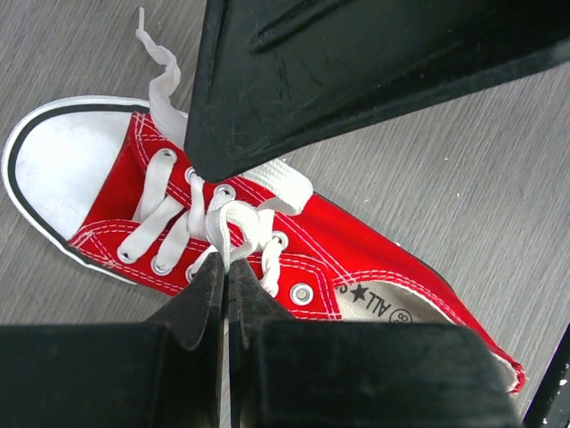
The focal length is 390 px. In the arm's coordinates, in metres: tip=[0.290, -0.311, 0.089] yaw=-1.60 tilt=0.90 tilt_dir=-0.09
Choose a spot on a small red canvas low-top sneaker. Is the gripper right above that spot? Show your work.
Small red canvas low-top sneaker: pixel (107, 189)
Going straight down, the gripper lands at: (216, 250)
Gap right in the image ≈ -0.051 m
Gap up in the image ≈ 0.032 m
Image right, in the arm's axes = (cos(yaw), sin(yaw)) = (cos(-1.60), sin(-1.60)) = (-0.029, -1.000)
Image up, in the arm's axes = (-sin(yaw), cos(yaw)) = (1.000, -0.029)
Move = gap right * image right + gap up * image up = -0.051 * (-0.029, -1.000) + 0.032 * (1.000, -0.029) = (0.033, 0.050) m
Goal = tip + move = (0.290, -0.311) + (0.033, 0.050) = (0.323, -0.261) m
Distance to move = sqrt(0.033^2 + 0.050^2) = 0.060 m
Lined up (within 0.02 m)? 0.060 >= 0.02, so no
